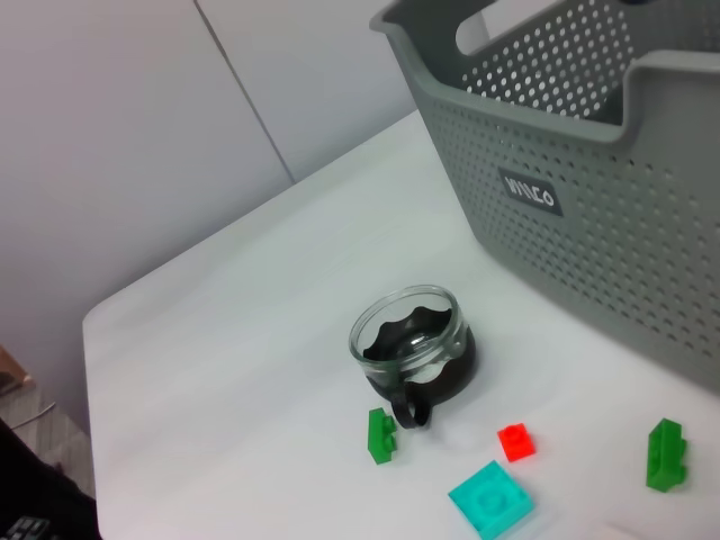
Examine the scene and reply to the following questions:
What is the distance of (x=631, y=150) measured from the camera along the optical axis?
0.287 metres

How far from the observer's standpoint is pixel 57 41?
0.692 meters

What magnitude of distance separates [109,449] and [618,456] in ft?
1.327

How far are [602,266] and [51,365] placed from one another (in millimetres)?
690

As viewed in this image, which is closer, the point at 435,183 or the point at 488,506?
the point at 488,506

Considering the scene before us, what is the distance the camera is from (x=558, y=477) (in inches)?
14.11

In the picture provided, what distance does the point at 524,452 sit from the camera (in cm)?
37.6

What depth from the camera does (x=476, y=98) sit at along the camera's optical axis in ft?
1.258

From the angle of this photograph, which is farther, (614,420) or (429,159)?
(429,159)

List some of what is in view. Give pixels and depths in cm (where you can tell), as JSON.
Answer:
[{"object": "teacup", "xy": [415, 349]}, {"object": "bin wall", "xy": [584, 214], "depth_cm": 35.2}]

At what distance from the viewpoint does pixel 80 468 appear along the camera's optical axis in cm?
191.0

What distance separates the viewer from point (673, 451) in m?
0.327

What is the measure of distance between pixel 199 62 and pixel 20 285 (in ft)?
1.053

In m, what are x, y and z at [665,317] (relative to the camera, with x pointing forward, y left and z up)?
(0.344, -0.149, -0.022)

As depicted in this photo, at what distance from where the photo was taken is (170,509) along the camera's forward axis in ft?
1.553

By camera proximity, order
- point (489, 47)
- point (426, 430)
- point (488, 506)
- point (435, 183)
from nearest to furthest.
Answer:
point (488, 506) → point (426, 430) → point (489, 47) → point (435, 183)

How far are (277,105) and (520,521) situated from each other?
598 mm

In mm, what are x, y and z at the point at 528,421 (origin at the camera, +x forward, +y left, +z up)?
(397, -94, -86)
